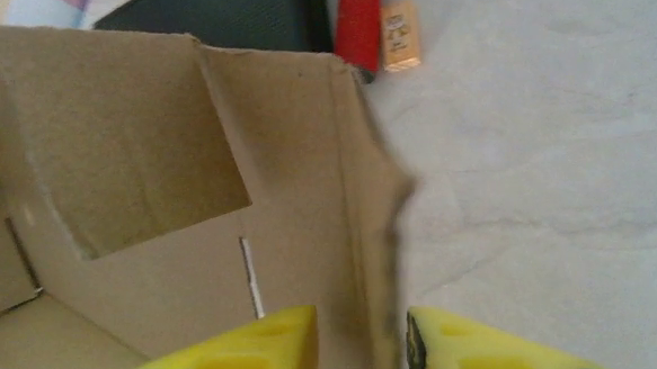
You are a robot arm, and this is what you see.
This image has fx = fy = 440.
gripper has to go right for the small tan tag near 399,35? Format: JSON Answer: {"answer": true}
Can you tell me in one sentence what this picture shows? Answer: A close view from above of an open cardboard box held near yellow gripper fingers, with a few small items beyond it on a pale, veined surface.
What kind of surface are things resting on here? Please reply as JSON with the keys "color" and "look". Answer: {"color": "light grey", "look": "smooth and stone-like, with faint veins"}
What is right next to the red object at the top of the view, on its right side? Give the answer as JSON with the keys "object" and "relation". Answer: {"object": "small orange-tan rectangular item with dark markings", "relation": "next to the red object, on its right"}
